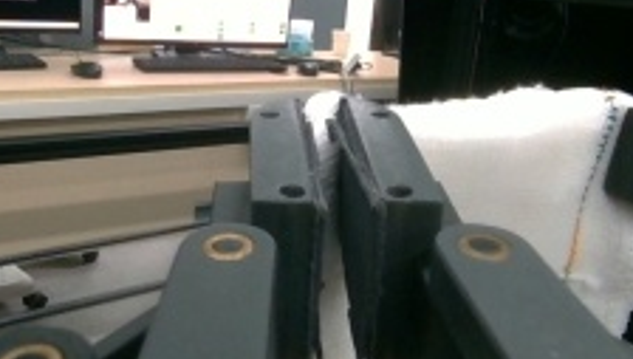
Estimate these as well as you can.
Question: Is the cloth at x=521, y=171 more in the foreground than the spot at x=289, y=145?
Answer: Nope.

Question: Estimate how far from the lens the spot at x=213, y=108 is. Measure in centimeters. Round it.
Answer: 153 cm from the camera.

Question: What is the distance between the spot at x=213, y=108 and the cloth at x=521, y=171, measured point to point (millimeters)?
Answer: That's roughly 1418 mm.

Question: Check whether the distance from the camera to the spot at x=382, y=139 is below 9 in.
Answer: Yep.

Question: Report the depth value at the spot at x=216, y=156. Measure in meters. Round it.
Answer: About 1.63 m from the camera.

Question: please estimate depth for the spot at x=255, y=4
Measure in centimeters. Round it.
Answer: The camera is 185 cm from the spot at x=255, y=4.

